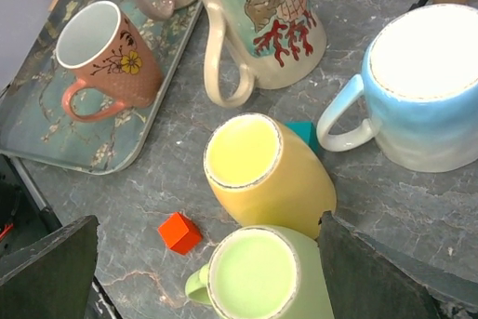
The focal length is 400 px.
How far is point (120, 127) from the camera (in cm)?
47.7
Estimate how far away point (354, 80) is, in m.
0.270
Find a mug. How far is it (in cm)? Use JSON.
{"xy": [431, 83], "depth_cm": 23.5}
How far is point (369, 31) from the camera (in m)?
0.375
